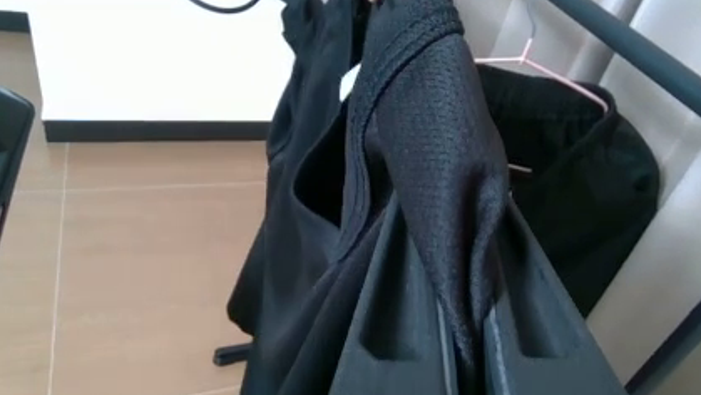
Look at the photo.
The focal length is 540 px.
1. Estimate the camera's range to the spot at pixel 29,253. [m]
about 1.496 m
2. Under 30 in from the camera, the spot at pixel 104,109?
no
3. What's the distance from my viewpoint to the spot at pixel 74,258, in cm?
about 151.2 cm
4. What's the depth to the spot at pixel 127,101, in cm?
about 186.2 cm
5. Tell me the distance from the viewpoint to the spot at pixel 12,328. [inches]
about 52.3 in
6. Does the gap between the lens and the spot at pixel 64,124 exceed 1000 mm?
yes
